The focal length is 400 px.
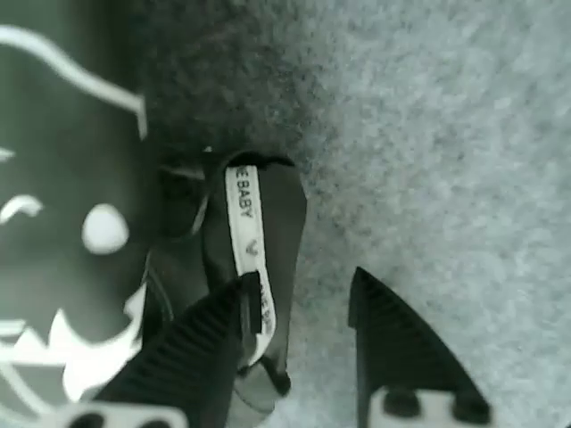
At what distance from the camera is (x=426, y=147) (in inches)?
5.80

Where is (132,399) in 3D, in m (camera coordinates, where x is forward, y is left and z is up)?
(0.080, 0.030, -0.037)

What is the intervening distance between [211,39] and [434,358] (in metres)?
0.113

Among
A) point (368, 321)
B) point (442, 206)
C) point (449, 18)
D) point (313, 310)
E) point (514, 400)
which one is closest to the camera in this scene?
point (368, 321)

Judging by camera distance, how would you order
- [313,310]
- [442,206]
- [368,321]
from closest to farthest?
[368,321] < [442,206] < [313,310]

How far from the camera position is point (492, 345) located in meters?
0.186

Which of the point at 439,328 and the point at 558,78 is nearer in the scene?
the point at 558,78

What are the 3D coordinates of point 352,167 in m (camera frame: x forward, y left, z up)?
(0.150, -0.026, 0.018)

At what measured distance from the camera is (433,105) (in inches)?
5.56

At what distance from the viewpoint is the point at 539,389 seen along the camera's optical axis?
0.198 metres

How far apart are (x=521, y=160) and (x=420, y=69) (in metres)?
0.053

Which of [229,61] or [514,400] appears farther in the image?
[514,400]

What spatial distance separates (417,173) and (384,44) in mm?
48

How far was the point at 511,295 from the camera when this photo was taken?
0.175 m

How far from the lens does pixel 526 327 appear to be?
18.3 cm

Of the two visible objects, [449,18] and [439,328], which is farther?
[439,328]

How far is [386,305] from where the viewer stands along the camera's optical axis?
11.1 cm

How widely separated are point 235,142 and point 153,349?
0.078m

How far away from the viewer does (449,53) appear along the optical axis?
0.441ft

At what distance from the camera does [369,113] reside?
5.58 inches

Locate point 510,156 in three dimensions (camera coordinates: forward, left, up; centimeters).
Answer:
(14.9, -8.4, 2.1)

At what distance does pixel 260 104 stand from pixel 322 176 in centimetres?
3.5
